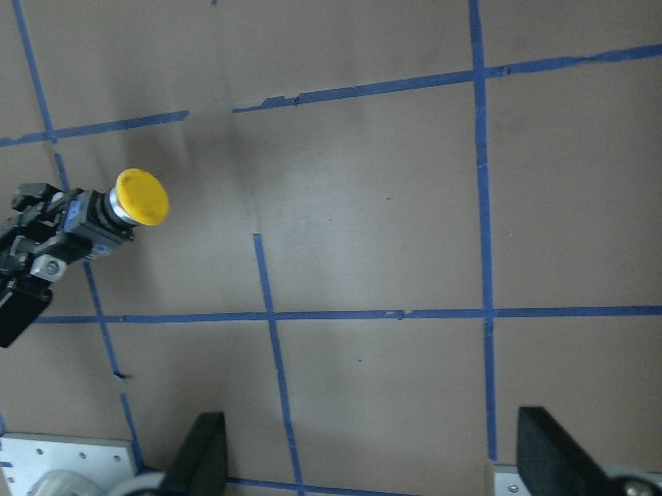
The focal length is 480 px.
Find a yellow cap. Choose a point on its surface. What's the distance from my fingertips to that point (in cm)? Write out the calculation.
Where the fingertips would meet: pixel (369, 424), depth: about 16.0 cm
Yellow cap: pixel (141, 193), depth: about 35.8 cm
Forward = object depth - fingertip depth = 35.8 - 16.0 = 19.8 cm
Right of the fingertips: about -15.8 cm
Down from the fingertips: about -9.9 cm
Total distance = sqrt(forward^2 + right^2 + down^2) = sqrt(19.8^2 + (-15.8)^2 + (-9.9)^2) = 27.2 cm
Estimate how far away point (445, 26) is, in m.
0.44
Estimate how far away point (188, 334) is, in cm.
60.3
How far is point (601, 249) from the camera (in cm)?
46.4
